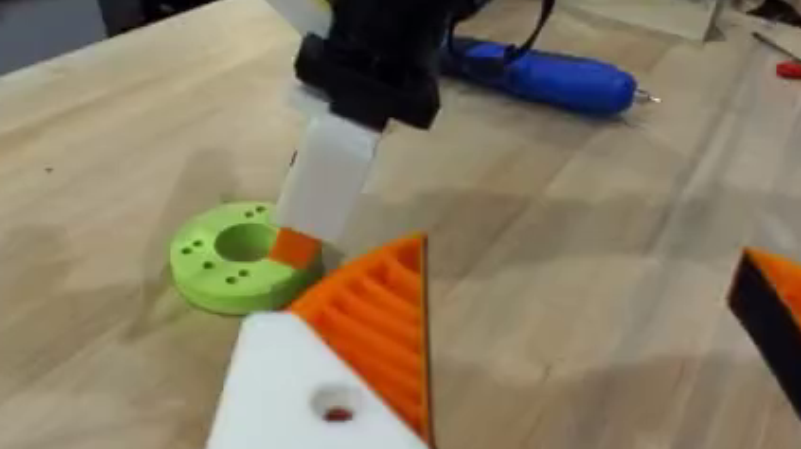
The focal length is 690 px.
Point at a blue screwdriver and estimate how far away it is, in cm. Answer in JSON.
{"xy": [572, 82], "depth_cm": 60.5}
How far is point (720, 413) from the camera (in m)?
0.37
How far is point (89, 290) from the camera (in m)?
0.40
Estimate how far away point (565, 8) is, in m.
0.85
